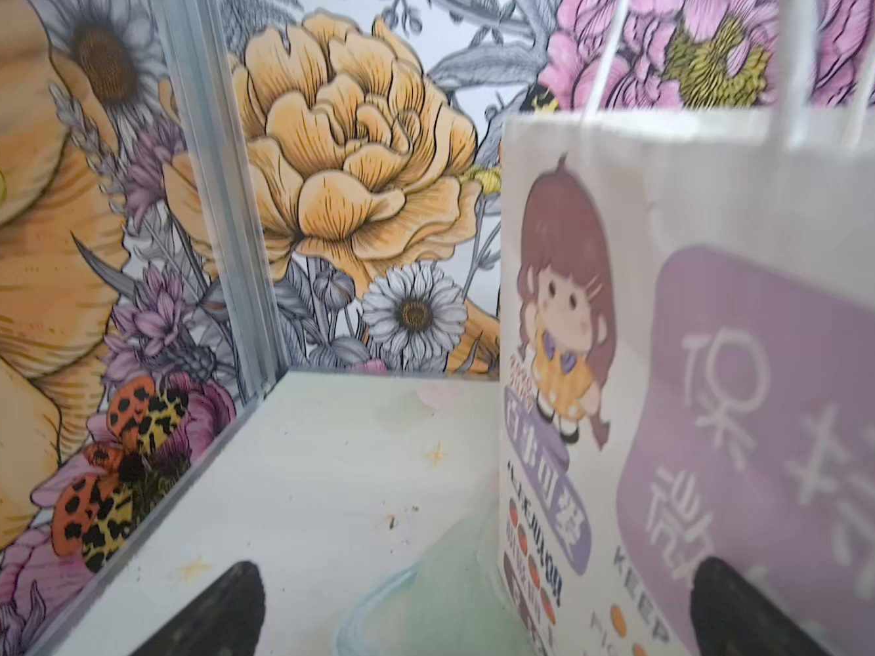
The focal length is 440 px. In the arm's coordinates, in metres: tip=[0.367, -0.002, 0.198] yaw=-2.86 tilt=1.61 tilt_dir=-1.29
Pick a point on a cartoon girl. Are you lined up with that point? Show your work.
Cartoon girl: pixel (562, 306)
Going straight down, the gripper lands: below the picture
Gap right in the picture: about 0.029 m
Gap up in the picture: about 0.080 m
Picture right, in the arm's axes = (cos(yaw), sin(yaw)) = (cos(-2.86), sin(-2.86)) = (-0.961, -0.278)
Picture up, in the arm's axes = (-sin(yaw), cos(yaw)) = (0.278, -0.961)
Move = gap right * picture right + gap up * picture up = 0.029 * (-0.961, -0.278) + 0.080 * (0.278, -0.961) = (-0.006, -0.085) m
New position = tip + move = (0.367, -0.002) + (-0.006, -0.085) = (0.361, -0.087) m
Length of the move = sqrt((-0.006)^2 + (-0.085)^2) = 0.085 m
Lined up (within 0.02 m)? 0.085 >= 0.02, so no
